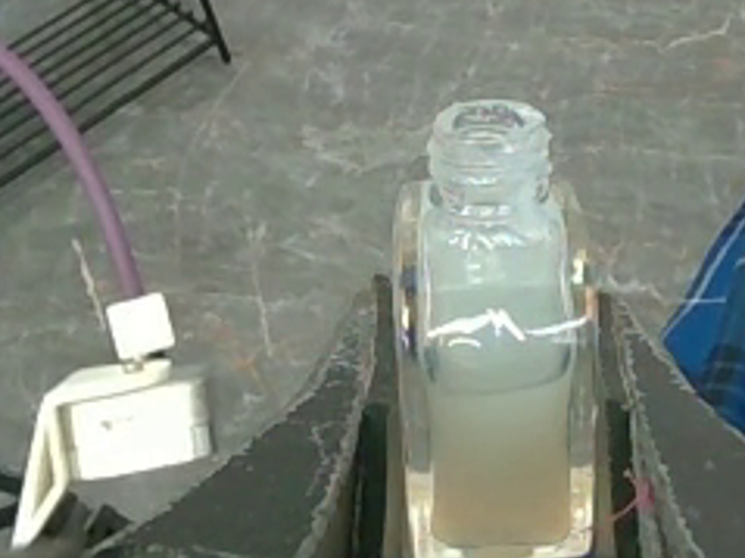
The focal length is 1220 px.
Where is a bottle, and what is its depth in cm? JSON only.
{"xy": [500, 400], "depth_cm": 12.1}
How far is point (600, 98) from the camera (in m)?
0.675
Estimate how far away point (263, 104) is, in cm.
69.8
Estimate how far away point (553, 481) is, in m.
0.128
